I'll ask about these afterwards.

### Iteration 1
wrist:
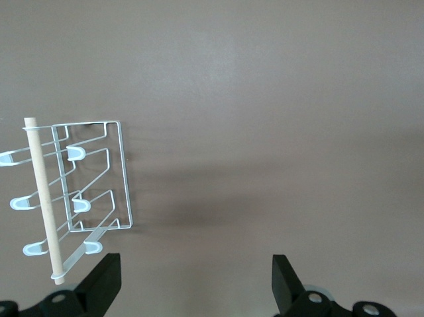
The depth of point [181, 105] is 50.7cm.
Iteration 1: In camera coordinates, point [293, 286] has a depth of 11.5cm.

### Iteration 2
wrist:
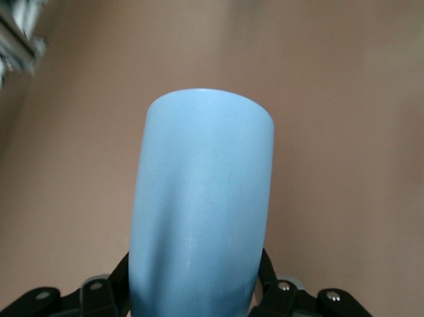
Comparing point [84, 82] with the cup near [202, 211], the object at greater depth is point [84, 82].

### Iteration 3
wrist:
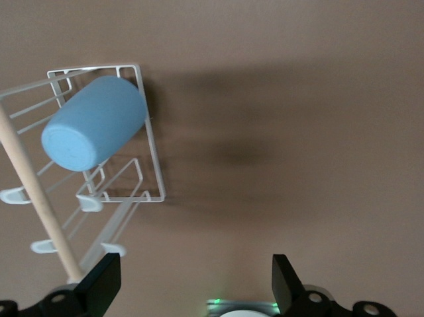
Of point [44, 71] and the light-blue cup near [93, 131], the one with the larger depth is point [44, 71].
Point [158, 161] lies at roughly 41.8cm from the camera.
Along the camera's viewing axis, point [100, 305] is 12.4cm out.
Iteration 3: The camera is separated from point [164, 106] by 37.0cm.
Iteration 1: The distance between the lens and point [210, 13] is 47.4cm.
